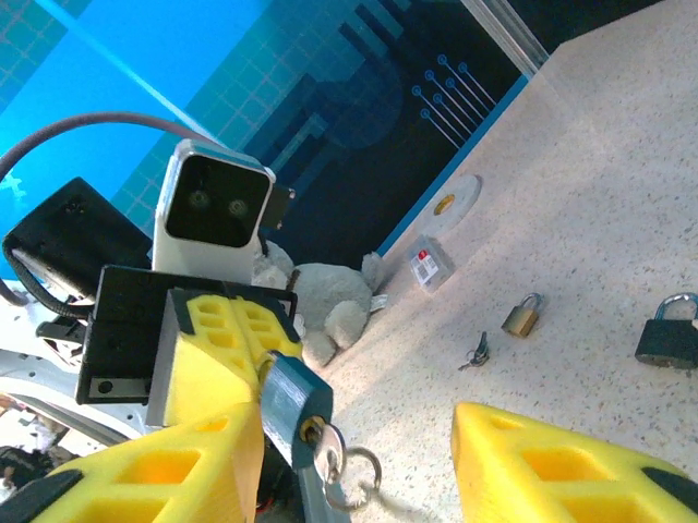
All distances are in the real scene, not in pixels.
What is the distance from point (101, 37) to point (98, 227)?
56.7 cm

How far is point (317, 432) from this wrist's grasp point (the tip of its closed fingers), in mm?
29

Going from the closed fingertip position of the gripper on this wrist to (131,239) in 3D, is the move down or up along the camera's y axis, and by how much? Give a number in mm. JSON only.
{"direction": "up", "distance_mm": 51}

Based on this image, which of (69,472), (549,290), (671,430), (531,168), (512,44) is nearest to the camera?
(69,472)

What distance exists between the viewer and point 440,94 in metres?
0.788

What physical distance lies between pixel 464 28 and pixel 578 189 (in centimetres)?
48.9

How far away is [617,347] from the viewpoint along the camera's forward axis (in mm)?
289

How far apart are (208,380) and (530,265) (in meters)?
0.356

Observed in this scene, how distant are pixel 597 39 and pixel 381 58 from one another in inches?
13.30

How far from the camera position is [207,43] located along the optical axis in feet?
2.238

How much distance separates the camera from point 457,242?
0.565m

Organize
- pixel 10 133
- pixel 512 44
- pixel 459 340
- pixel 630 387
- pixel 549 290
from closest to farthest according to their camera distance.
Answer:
pixel 630 387
pixel 549 290
pixel 459 340
pixel 10 133
pixel 512 44

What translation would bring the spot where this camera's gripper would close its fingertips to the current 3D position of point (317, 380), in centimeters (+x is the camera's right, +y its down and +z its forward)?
(-1.1, -0.2, 2.9)

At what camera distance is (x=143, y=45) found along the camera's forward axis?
0.660m

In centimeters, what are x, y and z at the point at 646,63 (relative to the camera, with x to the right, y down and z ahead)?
(34.0, -23.3, 48.6)

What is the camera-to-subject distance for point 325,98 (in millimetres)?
743

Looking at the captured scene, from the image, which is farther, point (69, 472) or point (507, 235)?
point (507, 235)

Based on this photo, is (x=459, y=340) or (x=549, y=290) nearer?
(x=549, y=290)

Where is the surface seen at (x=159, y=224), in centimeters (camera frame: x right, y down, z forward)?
(-8.7, -1.9, 19.3)

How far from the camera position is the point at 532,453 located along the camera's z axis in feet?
0.230

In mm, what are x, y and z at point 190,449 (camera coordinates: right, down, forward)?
(-27, 31, 71)

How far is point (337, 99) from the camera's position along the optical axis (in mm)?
748

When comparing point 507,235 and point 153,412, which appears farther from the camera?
point 507,235

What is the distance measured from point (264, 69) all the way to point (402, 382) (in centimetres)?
55.8

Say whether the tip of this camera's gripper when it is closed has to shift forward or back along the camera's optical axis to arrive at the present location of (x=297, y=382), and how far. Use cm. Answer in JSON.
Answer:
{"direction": "forward", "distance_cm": 2.9}

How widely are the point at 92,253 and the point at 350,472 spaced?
1.040 ft

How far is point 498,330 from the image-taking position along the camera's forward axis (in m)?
0.393
